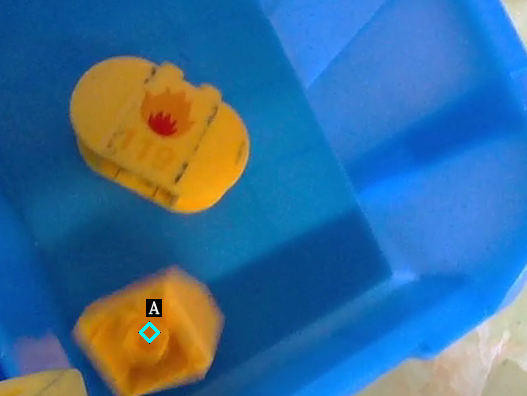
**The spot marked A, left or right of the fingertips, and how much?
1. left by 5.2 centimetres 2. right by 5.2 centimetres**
1

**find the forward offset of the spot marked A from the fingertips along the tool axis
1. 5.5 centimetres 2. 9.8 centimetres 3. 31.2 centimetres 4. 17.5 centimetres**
1

